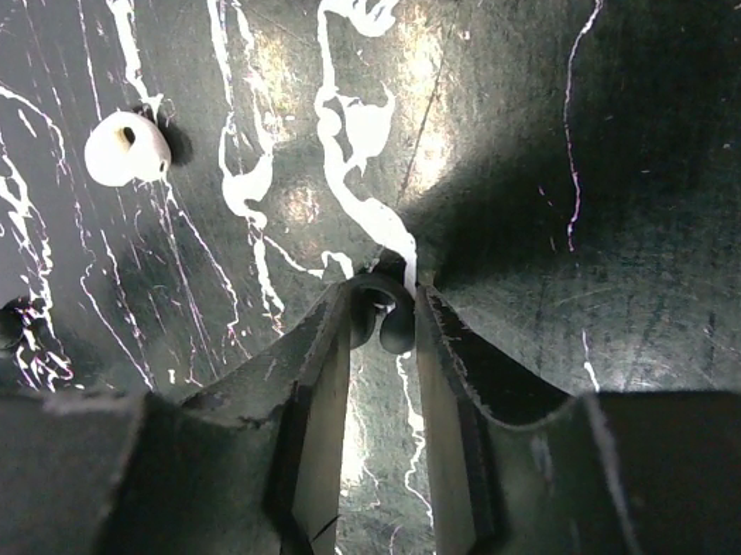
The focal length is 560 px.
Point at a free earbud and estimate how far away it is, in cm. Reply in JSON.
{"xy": [127, 148], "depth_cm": 17.7}
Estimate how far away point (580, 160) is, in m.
0.122
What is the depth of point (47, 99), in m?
0.192
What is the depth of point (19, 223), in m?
0.236
